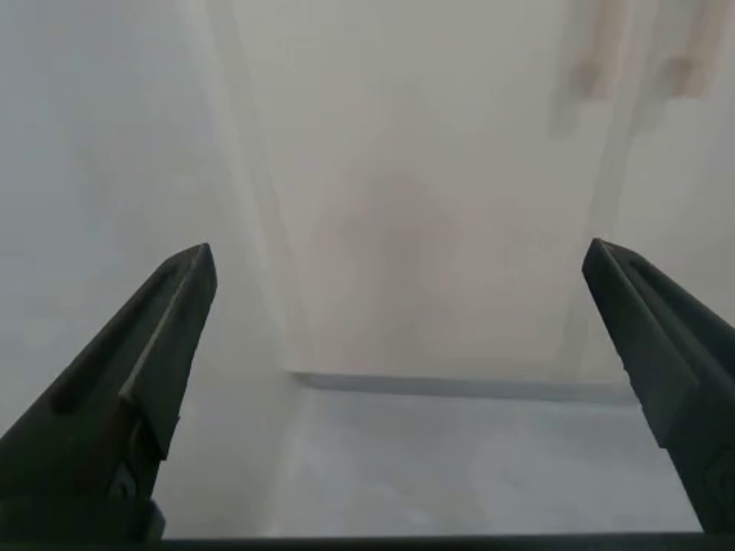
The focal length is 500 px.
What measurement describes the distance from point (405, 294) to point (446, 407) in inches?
11.97

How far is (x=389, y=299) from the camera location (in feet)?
2.241

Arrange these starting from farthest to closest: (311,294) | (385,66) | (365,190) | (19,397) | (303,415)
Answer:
(303,415)
(311,294)
(365,190)
(385,66)
(19,397)

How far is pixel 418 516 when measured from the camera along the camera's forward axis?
29.41 inches

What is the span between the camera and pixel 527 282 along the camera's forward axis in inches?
25.18

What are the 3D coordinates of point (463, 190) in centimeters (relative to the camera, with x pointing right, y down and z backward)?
(10.8, -9.7, -57.1)

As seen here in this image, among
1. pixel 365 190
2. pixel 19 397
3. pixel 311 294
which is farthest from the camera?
pixel 311 294

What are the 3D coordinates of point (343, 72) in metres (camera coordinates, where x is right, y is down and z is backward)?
(-0.025, -0.205, -0.507)

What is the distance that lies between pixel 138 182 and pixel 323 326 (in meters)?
0.368

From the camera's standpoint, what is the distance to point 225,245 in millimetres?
568

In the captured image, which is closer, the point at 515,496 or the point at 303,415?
the point at 515,496

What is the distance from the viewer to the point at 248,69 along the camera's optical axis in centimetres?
51.8

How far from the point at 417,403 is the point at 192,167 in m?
0.584

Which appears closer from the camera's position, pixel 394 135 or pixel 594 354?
pixel 394 135

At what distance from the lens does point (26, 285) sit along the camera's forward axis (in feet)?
1.088

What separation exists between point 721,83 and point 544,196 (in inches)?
7.44

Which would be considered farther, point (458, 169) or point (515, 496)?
point (515, 496)

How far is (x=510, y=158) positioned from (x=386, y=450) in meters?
0.524

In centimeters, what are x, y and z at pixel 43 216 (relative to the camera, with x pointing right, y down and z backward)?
(-22.2, -4.0, -33.9)

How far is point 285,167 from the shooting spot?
22.87 inches

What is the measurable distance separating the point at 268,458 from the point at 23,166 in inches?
21.87

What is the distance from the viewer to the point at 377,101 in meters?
0.520

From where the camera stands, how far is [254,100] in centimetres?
53.6
